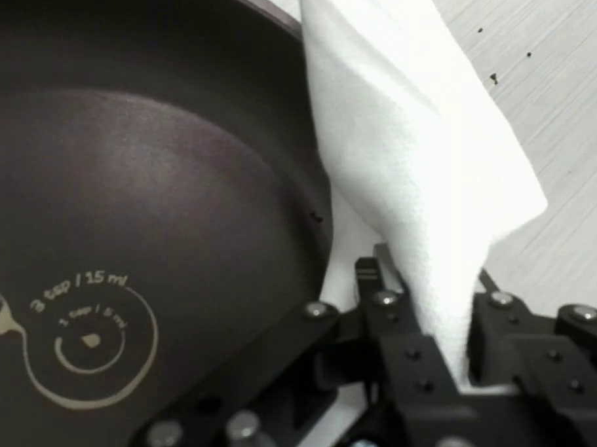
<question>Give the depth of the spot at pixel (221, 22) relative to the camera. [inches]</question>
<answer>8 inches or so.</answer>
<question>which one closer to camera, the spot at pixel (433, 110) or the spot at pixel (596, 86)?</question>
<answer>The spot at pixel (433, 110) is nearer the lens.</answer>
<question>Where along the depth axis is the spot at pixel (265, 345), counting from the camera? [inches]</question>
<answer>Roughly 4 inches from the viewpoint.</answer>
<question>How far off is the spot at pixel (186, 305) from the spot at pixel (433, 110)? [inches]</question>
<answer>roughly 6 inches</answer>
